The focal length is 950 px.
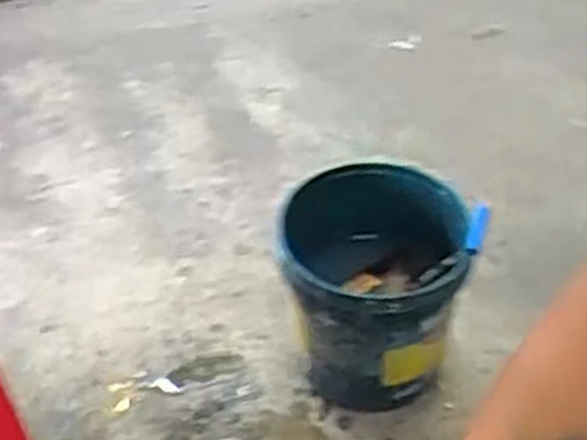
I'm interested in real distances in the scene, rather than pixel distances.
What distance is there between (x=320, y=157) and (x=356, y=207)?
54.1cm

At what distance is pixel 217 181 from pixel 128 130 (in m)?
0.271

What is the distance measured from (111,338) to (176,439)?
0.252 metres

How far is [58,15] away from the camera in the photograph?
265.8 centimetres

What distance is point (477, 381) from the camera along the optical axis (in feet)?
5.351

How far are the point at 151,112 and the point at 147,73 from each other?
0.176 meters

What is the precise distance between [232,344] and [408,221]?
1.289 ft

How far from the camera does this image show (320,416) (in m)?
1.615

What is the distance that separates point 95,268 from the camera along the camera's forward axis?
74.80 inches

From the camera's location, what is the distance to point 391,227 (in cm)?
167.4

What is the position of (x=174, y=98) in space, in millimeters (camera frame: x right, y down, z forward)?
(-283, -289, 2335)

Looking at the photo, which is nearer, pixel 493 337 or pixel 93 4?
pixel 493 337

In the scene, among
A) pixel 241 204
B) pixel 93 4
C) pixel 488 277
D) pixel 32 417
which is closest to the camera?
pixel 32 417

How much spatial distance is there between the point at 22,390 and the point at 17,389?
0.066 ft

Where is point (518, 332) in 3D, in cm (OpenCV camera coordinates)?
(43.4, 21.6, 180.2)

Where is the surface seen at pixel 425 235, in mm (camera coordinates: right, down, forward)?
(237, 27, 1696)

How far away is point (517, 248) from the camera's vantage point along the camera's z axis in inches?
73.64

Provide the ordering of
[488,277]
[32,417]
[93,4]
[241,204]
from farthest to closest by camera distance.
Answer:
[93,4] > [241,204] > [488,277] > [32,417]

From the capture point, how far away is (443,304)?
144.2 centimetres

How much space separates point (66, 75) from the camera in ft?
7.673

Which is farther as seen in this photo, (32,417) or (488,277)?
(488,277)

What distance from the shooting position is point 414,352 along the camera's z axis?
59.88 inches

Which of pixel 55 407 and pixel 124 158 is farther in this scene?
pixel 124 158
